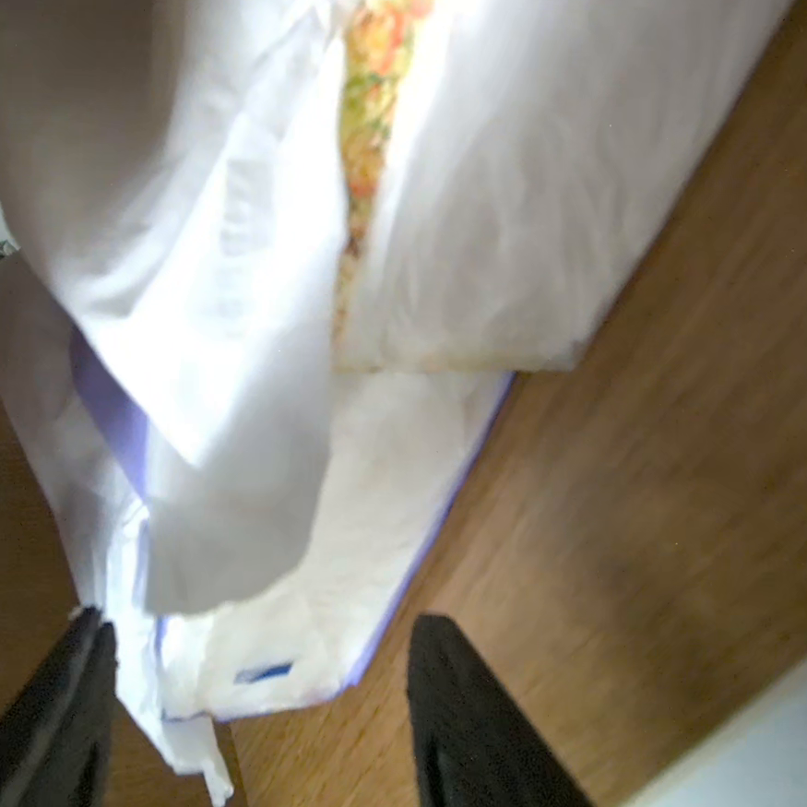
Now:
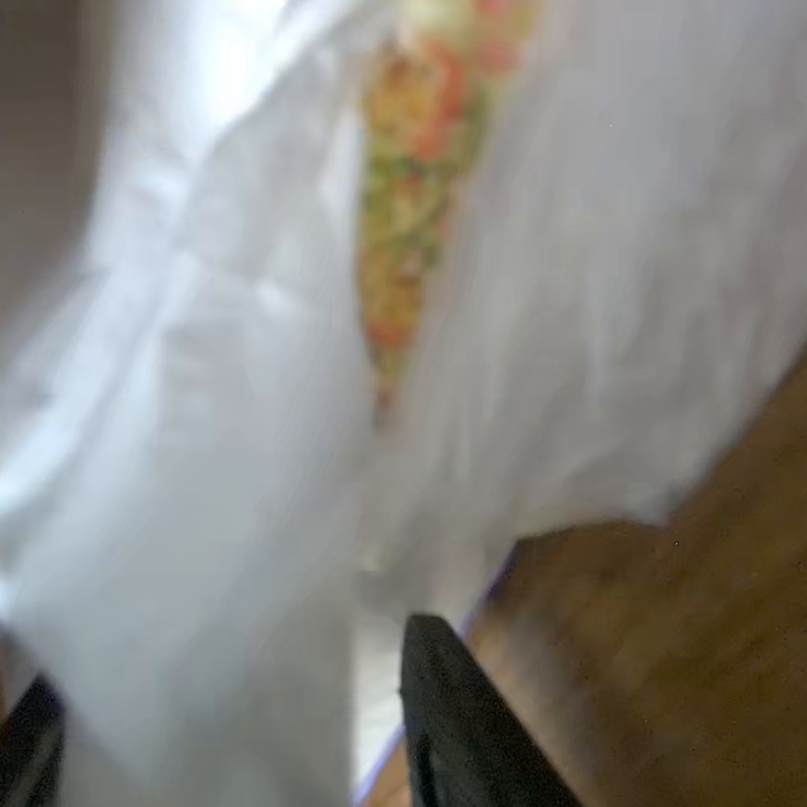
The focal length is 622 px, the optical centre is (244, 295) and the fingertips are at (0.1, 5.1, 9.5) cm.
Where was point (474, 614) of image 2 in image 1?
[457, 484]
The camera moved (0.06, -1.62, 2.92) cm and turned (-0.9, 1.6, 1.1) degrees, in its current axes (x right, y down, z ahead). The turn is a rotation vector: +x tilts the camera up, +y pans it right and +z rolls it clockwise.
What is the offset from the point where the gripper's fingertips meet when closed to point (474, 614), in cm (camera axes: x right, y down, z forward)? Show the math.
Match in image 1: (457, 484)
Lens distortion: small
Without the rotation = (457, 484) rotated by (0.9, -1.6, -1.1) degrees = (440, 468)
Disparity in y = 468 - 614 = -146 px
Pixels from centre = 468 - 295 = 173 px
Depth = (focal length * move down - pixels from centre * move ahead) / disparity = (622 * (-1.62) - 173 * 2.92) / (-146) = (-1007.64 - 505.16) / (-146) = -1512.8 / (-146) = 10.4 cm
Right of the camera ~ 3.9 cm
Down from the camera ~ 5.0 cm
Offset = (right, down, depth) - fingertips = (3.9, 5.0, 10.4) - (0.1, 5.1, 9.5) = (3.8, -0.1, 0.9) cm
Between the fingers? maybe
